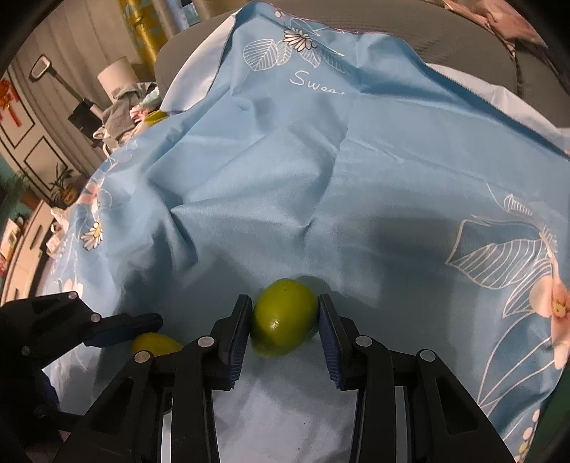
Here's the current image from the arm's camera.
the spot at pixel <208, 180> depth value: 176 mm
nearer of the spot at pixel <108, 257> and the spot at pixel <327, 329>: The spot at pixel <327, 329>
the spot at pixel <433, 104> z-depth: 220 mm
